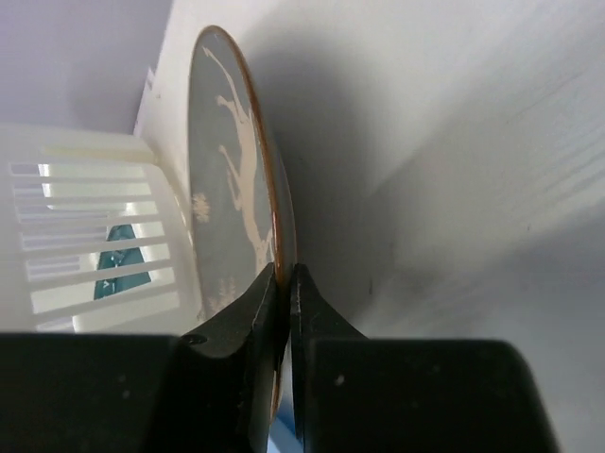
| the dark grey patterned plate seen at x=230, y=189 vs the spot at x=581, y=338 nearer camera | The spot at x=581, y=338 |
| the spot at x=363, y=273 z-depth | 0.178m |
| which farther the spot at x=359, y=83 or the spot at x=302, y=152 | The spot at x=302, y=152 |
